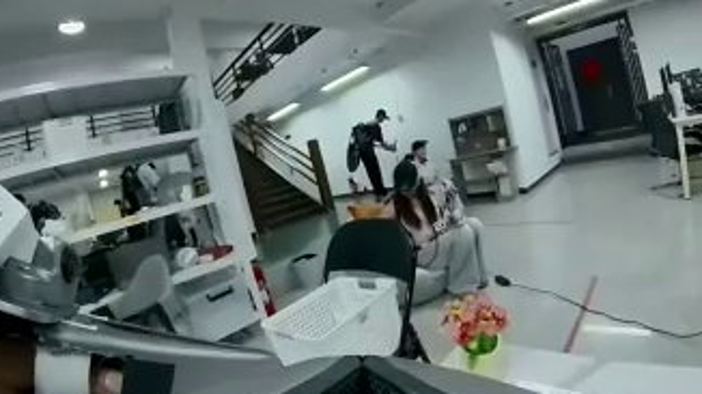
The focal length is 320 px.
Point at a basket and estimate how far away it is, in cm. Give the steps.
Position in the image: (309, 324)
Opposite edges: (263, 326), (398, 312)
Size in pixels = √((398 − 263)² + (326 − 312)²) = 136 px
Real size ≈ 39.3 cm
Distance = focal length × real size / size in pixels = 320 × 39.3 / 136 = 92.5 cm
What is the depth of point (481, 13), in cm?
411.3
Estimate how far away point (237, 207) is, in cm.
247.6
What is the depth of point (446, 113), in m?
4.78
